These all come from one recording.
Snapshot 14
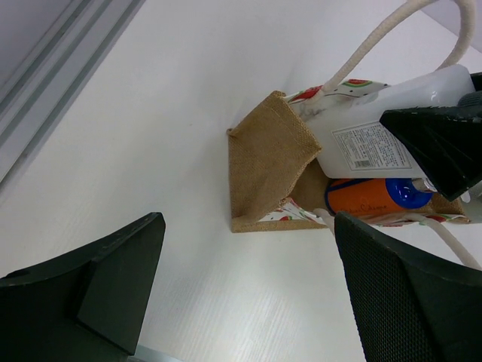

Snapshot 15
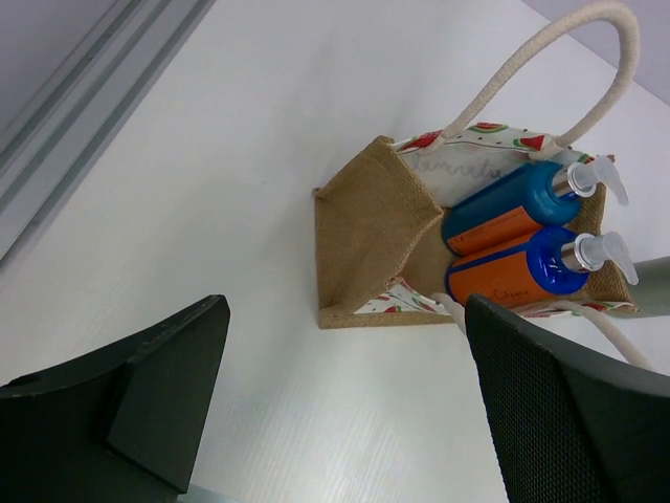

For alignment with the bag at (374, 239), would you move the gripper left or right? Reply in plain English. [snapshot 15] The side of the gripper that the bag at (374, 239) is on is the right.
